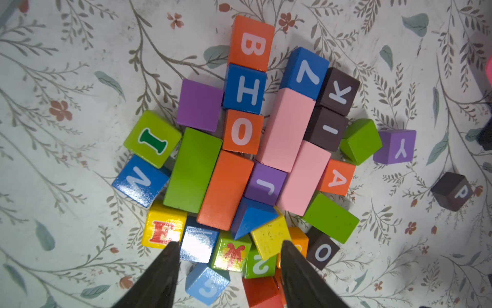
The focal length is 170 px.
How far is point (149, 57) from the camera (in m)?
0.125
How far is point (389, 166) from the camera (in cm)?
18.8
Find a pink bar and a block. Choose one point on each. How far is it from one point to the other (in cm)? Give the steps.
Pink bar: at (303, 179), depth ~ 15.3 cm
Block: at (337, 179), depth ~ 15.9 cm
Difference across the image ~ 3.4 cm
Depth difference = 15.9 - 15.3 = 0.6 cm
Straight-line distance = sqrt(difference across the image**2 + depth difference**2) = sqrt(3.4**2 + 0.6**2) = 3.5 cm
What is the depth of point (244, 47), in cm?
12.5
